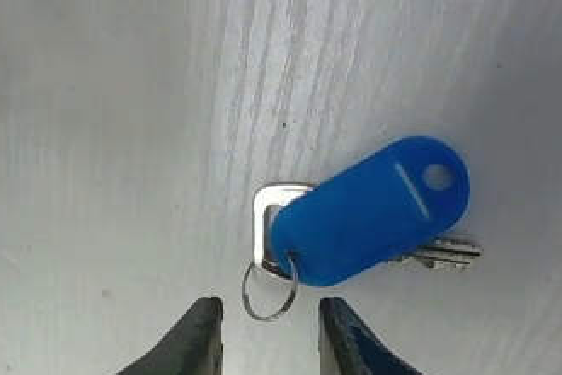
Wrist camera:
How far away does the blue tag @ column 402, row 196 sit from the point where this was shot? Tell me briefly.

The depth of the blue tag @ column 402, row 196 is 14.1 centimetres.

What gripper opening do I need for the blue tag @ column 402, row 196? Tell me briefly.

The physical width of the blue tag @ column 402, row 196 comes out to 2.1 centimetres.

